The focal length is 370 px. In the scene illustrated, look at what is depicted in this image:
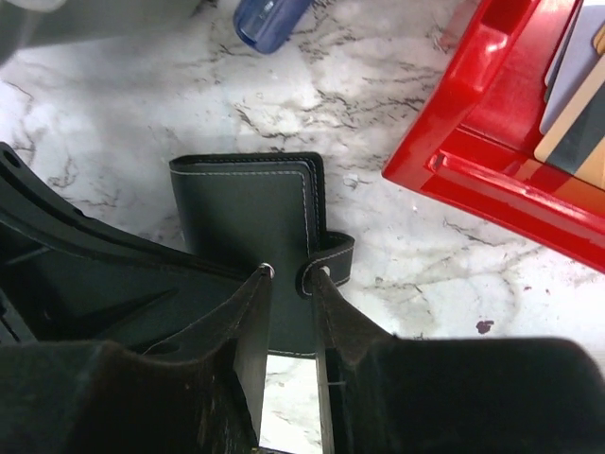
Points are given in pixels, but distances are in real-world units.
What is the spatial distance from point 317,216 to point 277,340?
0.076 meters

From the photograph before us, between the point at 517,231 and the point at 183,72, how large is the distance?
0.159 metres

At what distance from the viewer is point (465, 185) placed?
13.3 centimetres

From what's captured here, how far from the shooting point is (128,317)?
0.151 metres

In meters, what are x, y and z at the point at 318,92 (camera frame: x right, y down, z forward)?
(0.006, -0.061, 0.164)

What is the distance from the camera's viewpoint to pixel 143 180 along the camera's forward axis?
0.665 feet

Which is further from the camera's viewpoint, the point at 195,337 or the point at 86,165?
the point at 86,165

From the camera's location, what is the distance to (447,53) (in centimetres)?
14.6

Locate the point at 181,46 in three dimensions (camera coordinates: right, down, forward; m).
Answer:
(-0.057, -0.084, 0.168)

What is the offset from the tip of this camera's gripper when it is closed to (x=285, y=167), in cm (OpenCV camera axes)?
(-0.3, -4.8, 2.0)

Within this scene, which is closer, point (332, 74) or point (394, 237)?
point (332, 74)

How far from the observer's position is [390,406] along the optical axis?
3.3 centimetres

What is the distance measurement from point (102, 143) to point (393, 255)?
0.546 ft

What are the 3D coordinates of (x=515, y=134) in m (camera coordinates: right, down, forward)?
(0.086, -0.039, 0.150)

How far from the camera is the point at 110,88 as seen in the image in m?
0.184

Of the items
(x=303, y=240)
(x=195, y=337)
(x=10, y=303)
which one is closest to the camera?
(x=195, y=337)

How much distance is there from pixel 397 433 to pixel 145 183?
0.663 feet

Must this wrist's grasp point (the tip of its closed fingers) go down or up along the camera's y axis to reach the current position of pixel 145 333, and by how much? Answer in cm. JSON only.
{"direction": "down", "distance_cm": 2.4}

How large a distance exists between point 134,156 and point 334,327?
16.1 cm

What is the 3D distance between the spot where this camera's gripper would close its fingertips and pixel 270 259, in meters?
0.037

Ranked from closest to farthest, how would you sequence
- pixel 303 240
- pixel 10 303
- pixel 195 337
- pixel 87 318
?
1. pixel 195 337
2. pixel 10 303
3. pixel 87 318
4. pixel 303 240

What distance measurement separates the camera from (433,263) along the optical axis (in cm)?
18.6

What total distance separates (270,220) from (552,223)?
115 millimetres

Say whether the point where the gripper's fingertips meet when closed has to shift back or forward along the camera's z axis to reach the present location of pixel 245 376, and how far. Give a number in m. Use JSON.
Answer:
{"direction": "back", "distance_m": 0.057}

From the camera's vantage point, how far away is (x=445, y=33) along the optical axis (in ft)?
0.471

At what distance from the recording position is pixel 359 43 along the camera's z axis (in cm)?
15.2

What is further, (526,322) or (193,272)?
(526,322)
